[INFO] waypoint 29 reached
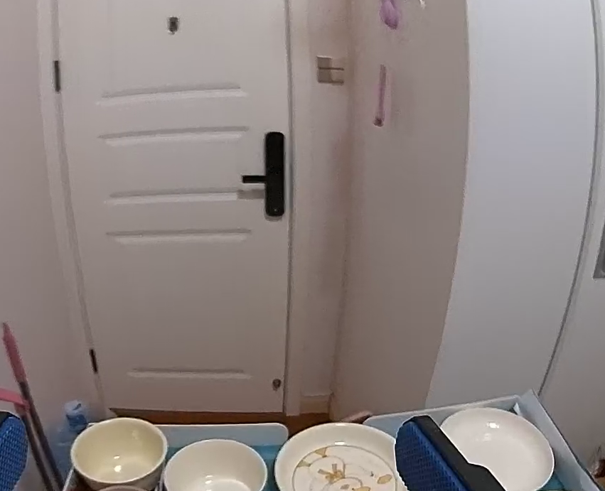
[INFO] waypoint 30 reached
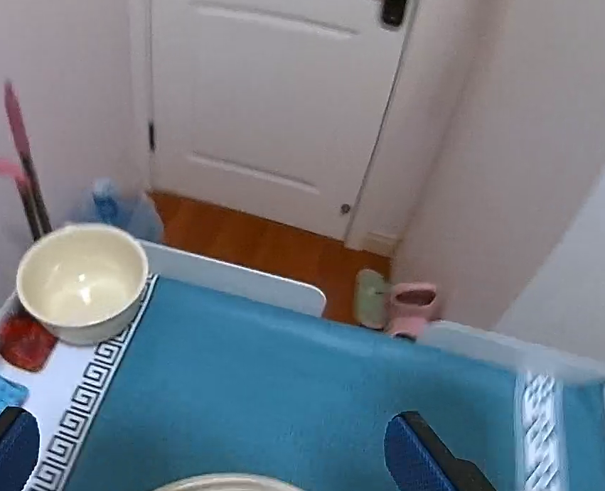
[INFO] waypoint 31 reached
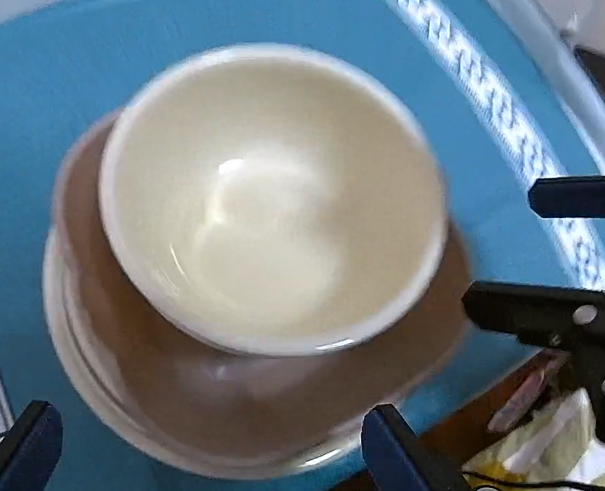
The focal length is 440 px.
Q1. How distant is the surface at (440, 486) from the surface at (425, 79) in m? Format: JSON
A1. {"estimate_m": 0.34}

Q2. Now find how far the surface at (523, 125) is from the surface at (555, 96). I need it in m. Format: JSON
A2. {"estimate_m": 0.08}

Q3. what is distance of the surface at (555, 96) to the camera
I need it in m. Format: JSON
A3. {"estimate_m": 0.39}

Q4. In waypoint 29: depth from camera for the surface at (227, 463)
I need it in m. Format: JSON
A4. {"estimate_m": 0.48}

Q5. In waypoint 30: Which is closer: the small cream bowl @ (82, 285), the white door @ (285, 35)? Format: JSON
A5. {"estimate": "small cream bowl"}

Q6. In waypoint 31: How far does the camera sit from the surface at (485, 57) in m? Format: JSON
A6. {"estimate_m": 0.39}

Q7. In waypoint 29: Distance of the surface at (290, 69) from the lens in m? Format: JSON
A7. {"estimate_m": 1.22}

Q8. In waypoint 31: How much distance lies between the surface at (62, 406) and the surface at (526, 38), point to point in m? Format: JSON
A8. {"estimate_m": 0.52}

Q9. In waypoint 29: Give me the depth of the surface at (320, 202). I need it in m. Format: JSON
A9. {"estimate_m": 1.35}

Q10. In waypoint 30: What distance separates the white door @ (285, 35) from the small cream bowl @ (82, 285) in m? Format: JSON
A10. {"estimate_m": 0.94}

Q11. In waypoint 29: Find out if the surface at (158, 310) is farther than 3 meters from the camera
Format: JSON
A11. {"estimate": false}

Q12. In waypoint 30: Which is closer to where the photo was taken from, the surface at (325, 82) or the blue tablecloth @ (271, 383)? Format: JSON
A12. {"estimate": "blue tablecloth @ (271, 383)"}

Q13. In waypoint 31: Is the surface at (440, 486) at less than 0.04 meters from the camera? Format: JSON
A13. {"estimate": false}

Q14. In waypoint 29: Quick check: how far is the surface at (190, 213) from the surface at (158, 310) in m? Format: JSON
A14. {"estimate_m": 0.34}

